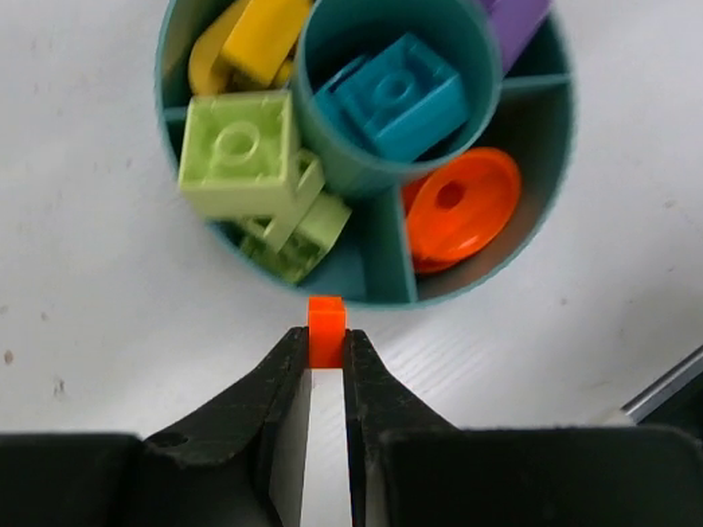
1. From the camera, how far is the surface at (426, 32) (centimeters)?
18.0 centimeters.
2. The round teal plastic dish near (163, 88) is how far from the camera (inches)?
6.7 inches.
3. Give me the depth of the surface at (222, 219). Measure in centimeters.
16.8 centimeters.
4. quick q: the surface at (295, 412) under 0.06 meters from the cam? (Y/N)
N.
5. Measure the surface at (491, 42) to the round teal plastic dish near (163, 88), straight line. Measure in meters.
0.104 meters.
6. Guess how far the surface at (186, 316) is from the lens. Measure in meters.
0.257 meters.
